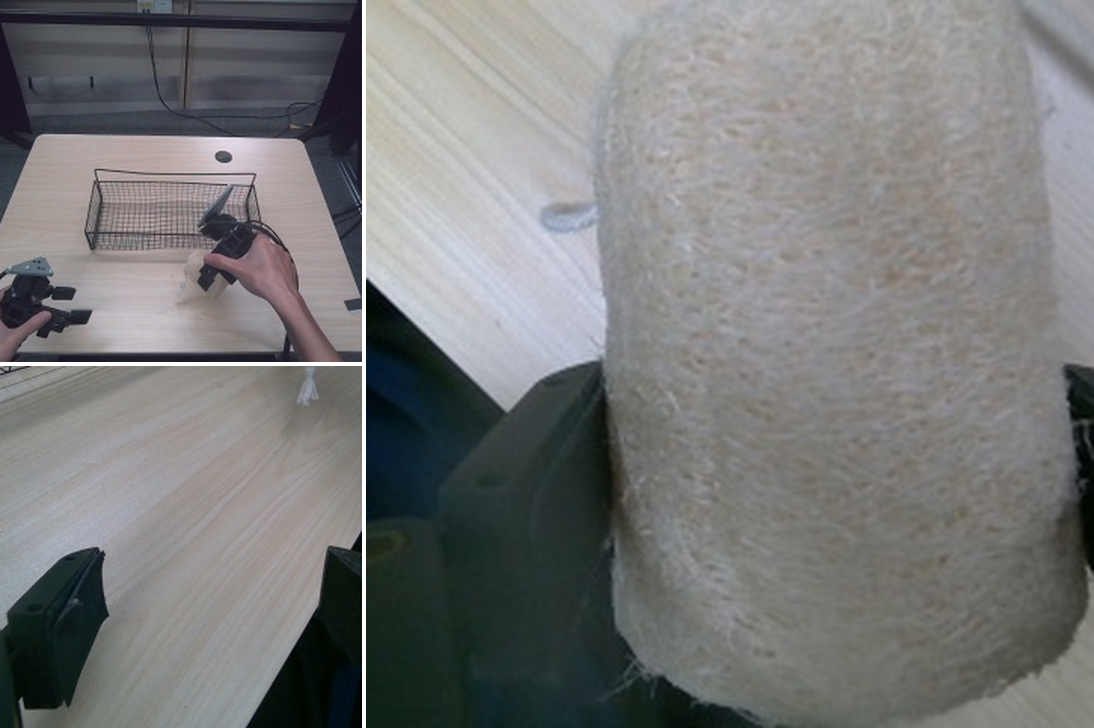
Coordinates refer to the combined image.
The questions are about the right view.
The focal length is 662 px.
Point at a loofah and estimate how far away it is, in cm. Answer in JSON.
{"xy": [828, 305], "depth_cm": 7.0}
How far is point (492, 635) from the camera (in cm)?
6.8
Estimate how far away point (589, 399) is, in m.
0.087
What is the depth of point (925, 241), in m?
0.070
